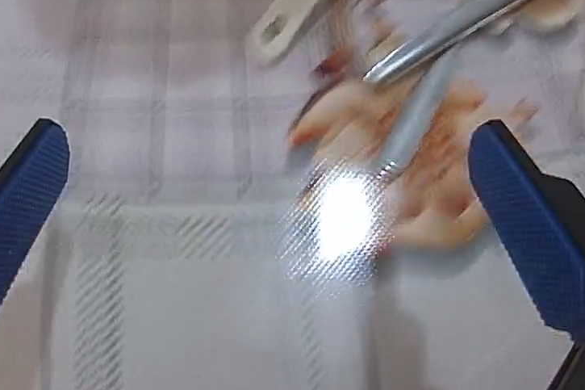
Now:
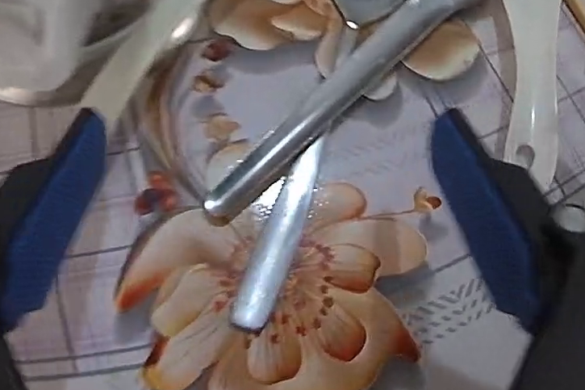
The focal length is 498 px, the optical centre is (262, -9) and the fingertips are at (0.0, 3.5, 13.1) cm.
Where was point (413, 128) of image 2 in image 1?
[519, 59]
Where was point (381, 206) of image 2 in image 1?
[489, 108]
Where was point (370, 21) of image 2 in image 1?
out of view
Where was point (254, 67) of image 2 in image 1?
out of view
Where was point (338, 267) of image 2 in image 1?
[455, 144]
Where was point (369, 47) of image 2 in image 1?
out of view
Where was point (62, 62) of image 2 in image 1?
out of view
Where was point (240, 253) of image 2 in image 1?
[386, 119]
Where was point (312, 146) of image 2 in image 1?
[445, 53]
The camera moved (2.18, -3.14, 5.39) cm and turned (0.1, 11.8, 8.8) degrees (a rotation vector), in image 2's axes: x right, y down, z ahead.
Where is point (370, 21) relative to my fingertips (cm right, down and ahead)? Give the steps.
Same point in image 1: out of view, so can't triangulate
Depth by eye ≈ 18.1 cm
Right of the camera = (x - centre x) * depth / focal length = (370 - 262) * 18.1 / 498 = 3.9 cm
Down from the camera = (y - centre y) * depth / focal length = (21 - (-9)) * 18.1 / 498 = 1.1 cm
From the fingertips = (right, down, depth) - fingertips = (3.9, 1.1, 18.1) - (0.0, 3.5, 13.1) = (3.9, -2.4, 5.0) cm
If I closed now, would that point be between the fingertips? no
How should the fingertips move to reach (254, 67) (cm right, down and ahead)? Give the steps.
Same point in image 1: out of view, so can't triangulate
Depth by eye ≈ 16.8 cm
Right of the camera = (x - centre x) * depth / focal length = (254 - 262) * 16.8 / 498 = -0.3 cm
Down from the camera = (y - centre y) * depth / focal length = (67 - (-9)) * 16.8 / 498 = 2.6 cm
From the fingertips = (right, down, depth) - fingertips = (-0.3, 2.6, 16.8) - (0.0, 3.5, 13.1) = (-0.3, -0.9, 3.7) cm
If I closed now, would that point be between the fingertips? no
